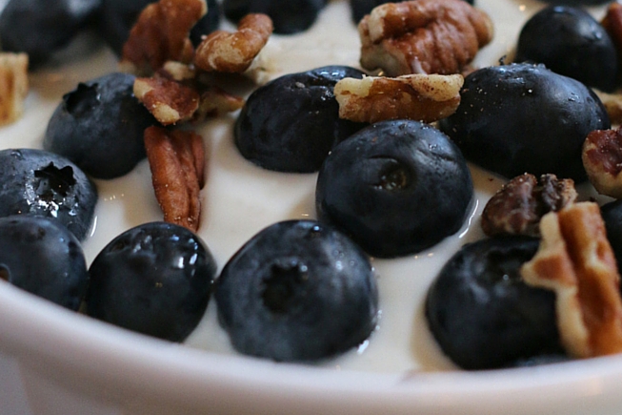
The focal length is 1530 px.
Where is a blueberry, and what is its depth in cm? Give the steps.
Position in the image: (526, 120)
Opposite edges: (446, 117), (606, 128)
Apparent size = √((606 - 446)² + (128 - 117)²) = 160 px
Physical size ≈ 1.7 cm
Depth = focal length × physical size / apparent size = 1530 × 1.7 / 160 = 16.3 cm
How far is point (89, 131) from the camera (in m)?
0.167
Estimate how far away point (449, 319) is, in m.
0.143
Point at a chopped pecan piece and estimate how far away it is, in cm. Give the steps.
Position in the image: (581, 281)
Opposite edges: (561, 210), (601, 354)
Apparent size = √((601 - 561)² + (354 - 210)²) = 149 px
Physical size ≈ 1.4 cm
Depth = focal length × physical size / apparent size = 1530 × 1.4 / 149 = 14.4 cm
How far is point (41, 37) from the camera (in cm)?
18.4
